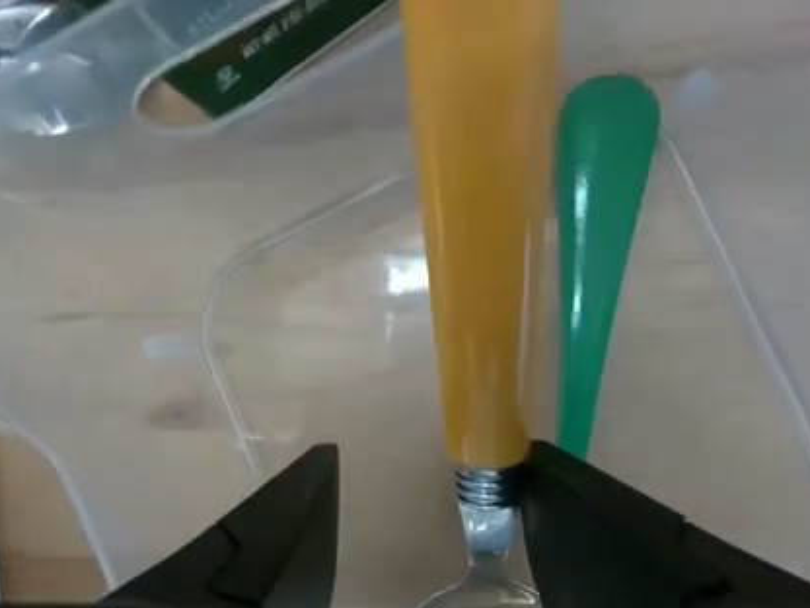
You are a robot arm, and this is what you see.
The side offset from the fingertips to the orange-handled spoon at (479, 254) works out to 6 millimetres right.
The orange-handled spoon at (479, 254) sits 96 millimetres from the camera.
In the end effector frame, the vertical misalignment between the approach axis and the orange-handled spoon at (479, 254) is 37 millimetres up.
